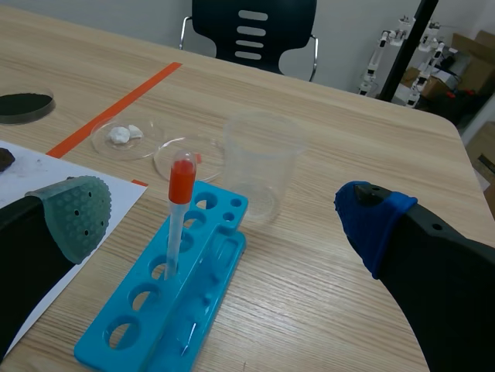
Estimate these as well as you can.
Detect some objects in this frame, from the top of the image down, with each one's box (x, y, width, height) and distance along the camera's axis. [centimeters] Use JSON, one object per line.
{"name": "black chair", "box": [179, 0, 139, 81], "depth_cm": 117.1}
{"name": "cardboard box", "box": [452, 31, 43, 64], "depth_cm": 185.2}
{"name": "cardboard box", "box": [401, 67, 49, 33], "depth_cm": 185.9}
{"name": "clear petri dish", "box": [0, 84, 56, 41], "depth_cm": 41.7}
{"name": "clear plastic cup", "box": [224, 112, 81, 110], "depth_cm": 31.8}
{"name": "clear petri dish", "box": [91, 115, 71, 45], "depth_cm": 38.9}
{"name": "white chunk", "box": [128, 125, 16, 15], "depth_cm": 39.3}
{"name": "white chunk", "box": [108, 127, 23, 17], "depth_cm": 38.0}
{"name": "clear petri dish", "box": [154, 135, 70, 47], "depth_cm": 40.1}
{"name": "white paper sheet", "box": [0, 140, 146, 213], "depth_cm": 33.3}
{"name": "dark brown rock", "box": [0, 148, 15, 24], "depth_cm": 32.5}
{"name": "plastic tube with red cap", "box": [164, 150, 32, 130], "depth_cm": 14.3}
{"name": "blue test tube rack", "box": [74, 181, 174, 191], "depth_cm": 17.1}

